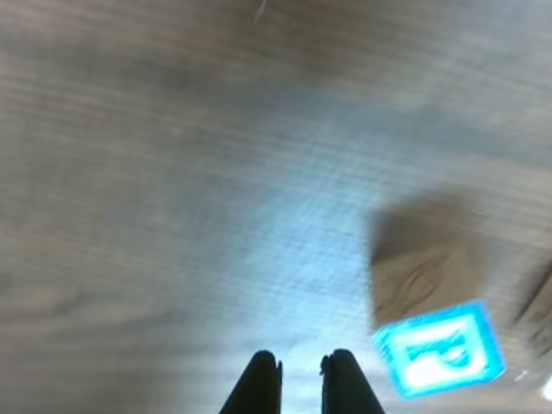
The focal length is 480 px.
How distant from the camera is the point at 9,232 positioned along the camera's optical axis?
0.17 metres

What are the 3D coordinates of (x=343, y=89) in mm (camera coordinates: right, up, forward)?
(18, 32, 130)

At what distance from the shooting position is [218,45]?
5.05 inches

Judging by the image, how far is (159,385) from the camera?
0.20m

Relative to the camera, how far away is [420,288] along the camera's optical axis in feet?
0.42

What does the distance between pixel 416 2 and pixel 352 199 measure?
0.06m

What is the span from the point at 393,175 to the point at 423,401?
10.0 centimetres

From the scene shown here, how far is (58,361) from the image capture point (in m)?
0.20

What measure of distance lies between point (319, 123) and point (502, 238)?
0.220ft

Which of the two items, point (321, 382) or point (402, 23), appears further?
point (321, 382)

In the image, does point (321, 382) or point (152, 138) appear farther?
point (321, 382)

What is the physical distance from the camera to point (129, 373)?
0.20 metres

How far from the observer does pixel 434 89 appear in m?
0.13

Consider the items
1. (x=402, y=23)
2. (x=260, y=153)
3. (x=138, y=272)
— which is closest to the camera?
(x=402, y=23)

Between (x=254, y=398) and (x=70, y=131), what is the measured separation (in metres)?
0.11

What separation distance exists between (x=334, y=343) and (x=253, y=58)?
0.10m

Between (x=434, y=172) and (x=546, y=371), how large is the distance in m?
0.07

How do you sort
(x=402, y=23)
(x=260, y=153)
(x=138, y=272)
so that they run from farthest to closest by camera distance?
1. (x=138, y=272)
2. (x=260, y=153)
3. (x=402, y=23)

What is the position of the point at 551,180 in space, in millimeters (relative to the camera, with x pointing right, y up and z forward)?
(79, 8, 135)

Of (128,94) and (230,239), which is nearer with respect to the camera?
(128,94)

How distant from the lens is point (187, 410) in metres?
0.21

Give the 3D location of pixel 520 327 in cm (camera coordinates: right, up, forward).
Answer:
(8.3, -4.1, 15.9)

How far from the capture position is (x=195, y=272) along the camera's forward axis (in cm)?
16.8
